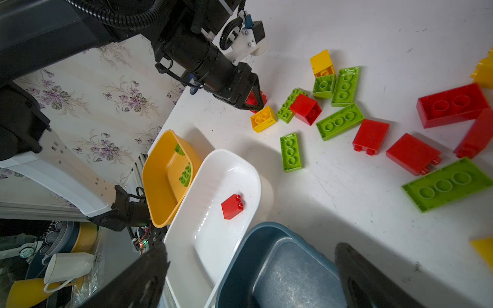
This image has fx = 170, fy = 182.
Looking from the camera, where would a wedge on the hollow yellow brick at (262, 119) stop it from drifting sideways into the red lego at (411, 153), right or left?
Right.
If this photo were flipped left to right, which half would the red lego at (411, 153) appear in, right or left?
Left.
